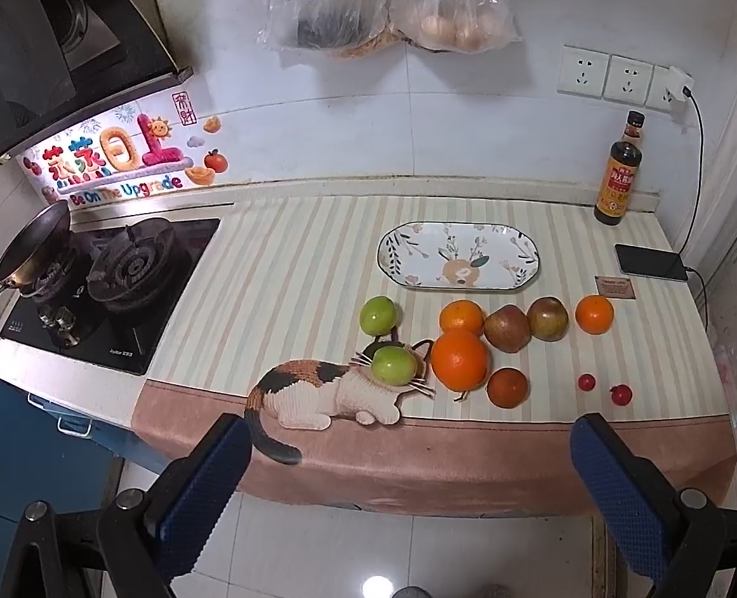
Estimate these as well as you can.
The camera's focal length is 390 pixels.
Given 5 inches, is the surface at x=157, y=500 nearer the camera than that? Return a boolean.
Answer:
true
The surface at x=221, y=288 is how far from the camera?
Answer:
28.2 inches
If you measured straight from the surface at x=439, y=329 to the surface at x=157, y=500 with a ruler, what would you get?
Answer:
21.5 inches
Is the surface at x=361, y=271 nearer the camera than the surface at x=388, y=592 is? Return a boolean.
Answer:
true
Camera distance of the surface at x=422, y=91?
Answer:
24.5 inches
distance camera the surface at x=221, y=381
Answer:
23.2 inches
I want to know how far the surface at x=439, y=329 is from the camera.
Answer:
23.4 inches
